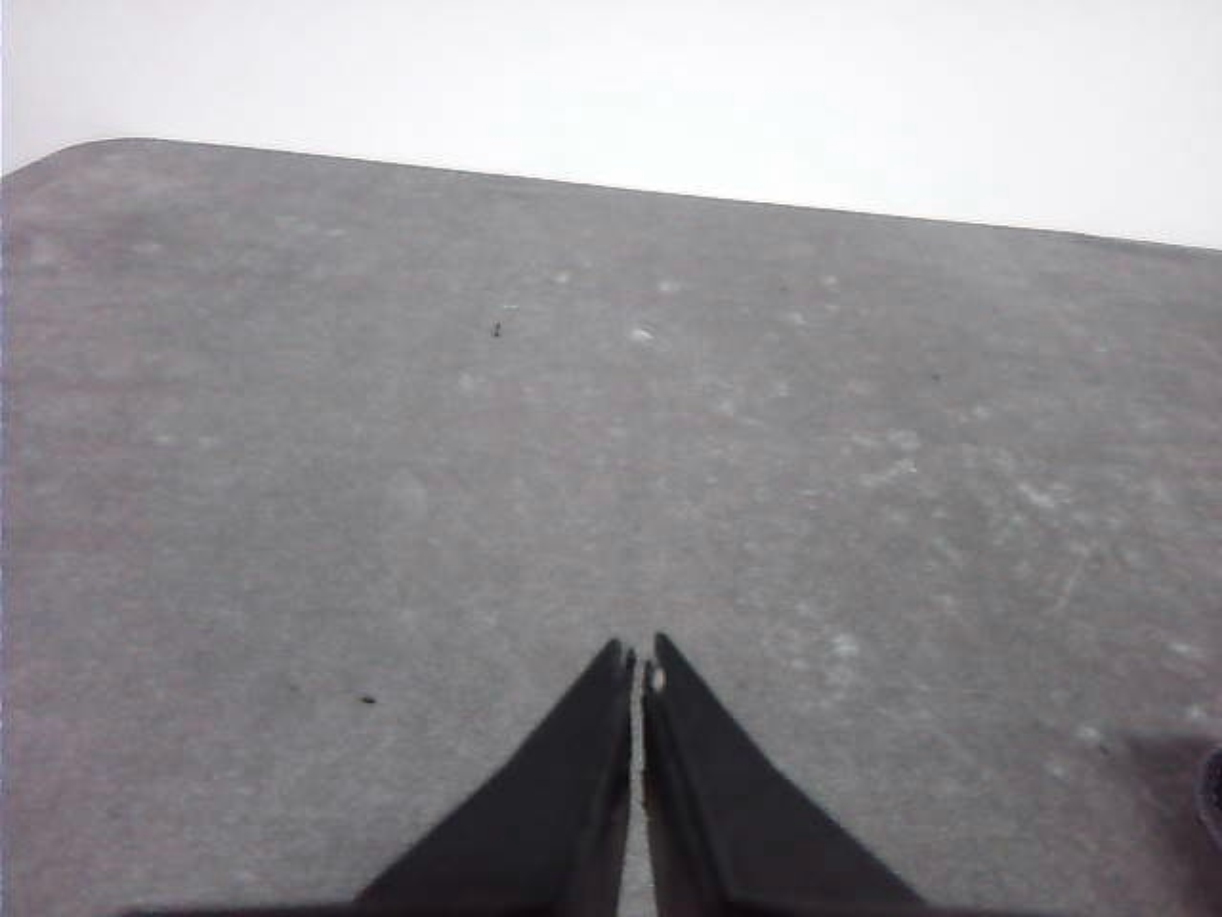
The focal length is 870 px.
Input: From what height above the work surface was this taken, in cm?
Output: 20.6 centimetres.
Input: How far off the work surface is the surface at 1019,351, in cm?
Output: 0.0 centimetres.
